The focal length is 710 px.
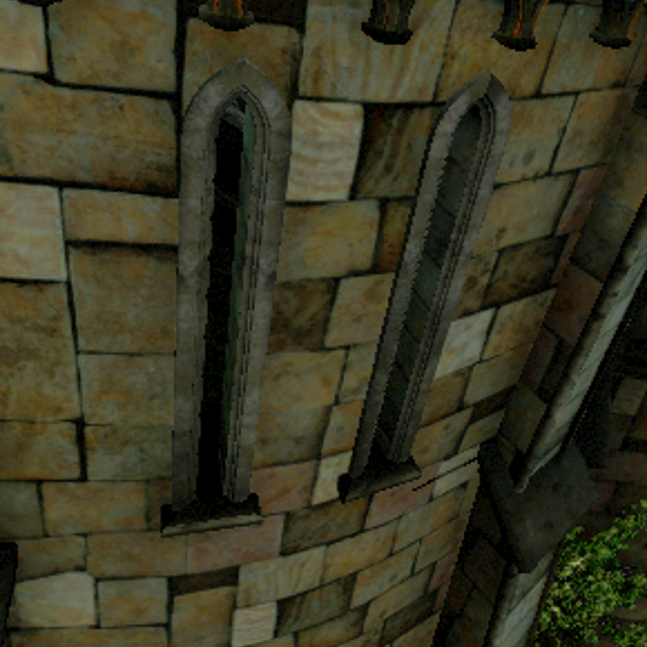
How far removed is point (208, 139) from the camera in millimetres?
2676

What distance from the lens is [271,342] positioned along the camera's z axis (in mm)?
3462

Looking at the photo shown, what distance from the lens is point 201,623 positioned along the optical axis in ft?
16.0

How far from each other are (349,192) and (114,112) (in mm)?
958

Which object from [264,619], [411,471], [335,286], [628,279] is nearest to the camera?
[335,286]

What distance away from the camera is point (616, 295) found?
13.3 feet

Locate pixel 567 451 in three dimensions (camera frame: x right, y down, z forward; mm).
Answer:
(1949, 998, 5549)

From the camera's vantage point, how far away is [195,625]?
192 inches

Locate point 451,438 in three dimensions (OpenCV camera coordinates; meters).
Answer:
(0.88, 0.75, 4.77)

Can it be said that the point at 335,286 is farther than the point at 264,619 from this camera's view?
No

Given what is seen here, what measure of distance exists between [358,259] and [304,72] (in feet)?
3.13

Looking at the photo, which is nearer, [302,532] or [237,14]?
[237,14]

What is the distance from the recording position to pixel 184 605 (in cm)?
472

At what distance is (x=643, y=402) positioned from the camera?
6641 mm

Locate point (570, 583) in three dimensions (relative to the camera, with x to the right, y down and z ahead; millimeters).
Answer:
(2748, 2834, 7861)

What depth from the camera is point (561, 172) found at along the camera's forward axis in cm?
354

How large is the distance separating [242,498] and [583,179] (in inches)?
101

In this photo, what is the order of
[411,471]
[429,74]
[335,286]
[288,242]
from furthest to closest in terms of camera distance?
[411,471], [335,286], [288,242], [429,74]

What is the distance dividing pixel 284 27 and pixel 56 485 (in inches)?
104

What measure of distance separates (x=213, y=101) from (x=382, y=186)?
0.83m

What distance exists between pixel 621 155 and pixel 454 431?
6.83 ft

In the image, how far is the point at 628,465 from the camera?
711 cm
